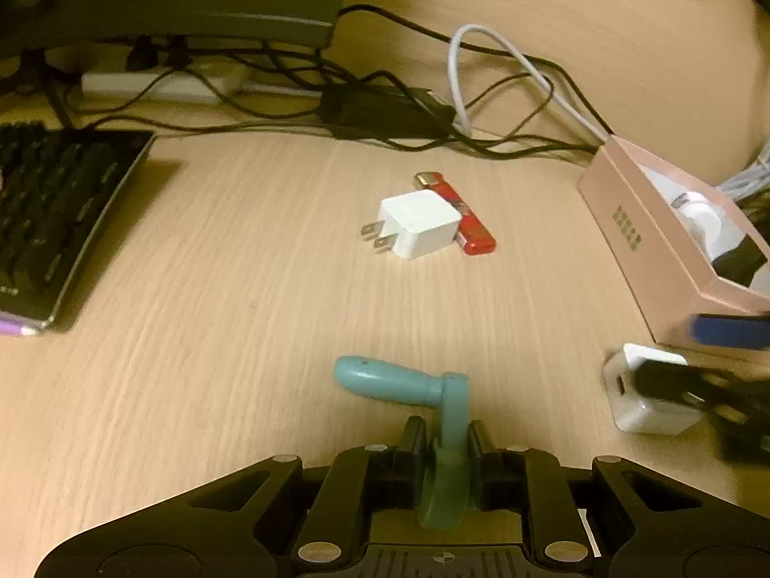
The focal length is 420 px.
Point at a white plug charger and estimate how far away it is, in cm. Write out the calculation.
Position in the image: (422, 223)
Edge pixels: (381, 202), (443, 247)
Size in pixels = √((443 − 381)² + (247 − 202)²) = 77 px
True size ≈ 4.7 cm
Distance = focal length × true size ÷ size in pixels = 420 × 4.7 ÷ 77 = 25.6 cm
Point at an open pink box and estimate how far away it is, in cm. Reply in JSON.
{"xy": [626, 223], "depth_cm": 31.3}
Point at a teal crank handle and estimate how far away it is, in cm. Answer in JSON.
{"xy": [402, 380], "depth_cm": 16.9}
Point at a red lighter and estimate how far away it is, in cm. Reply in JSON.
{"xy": [469, 223], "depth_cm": 27.0}
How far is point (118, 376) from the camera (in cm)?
14.4
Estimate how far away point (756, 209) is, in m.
0.429
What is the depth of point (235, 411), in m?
0.156
